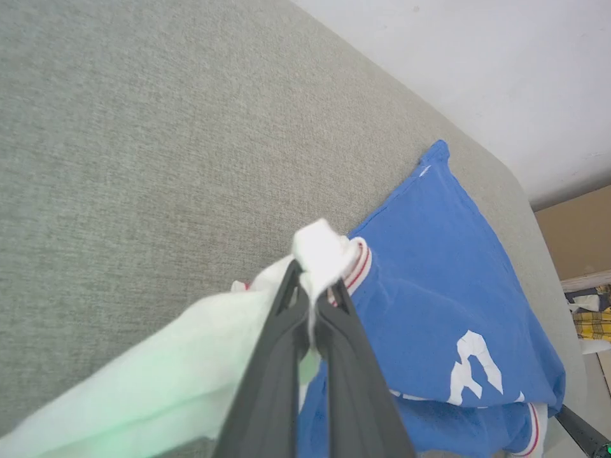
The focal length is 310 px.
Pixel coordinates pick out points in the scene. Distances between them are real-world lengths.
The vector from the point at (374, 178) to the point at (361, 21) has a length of 36.9 centimeters.
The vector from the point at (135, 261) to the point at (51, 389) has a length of 5.2 centimeters.
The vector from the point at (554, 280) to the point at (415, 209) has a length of 40.9 centimeters.
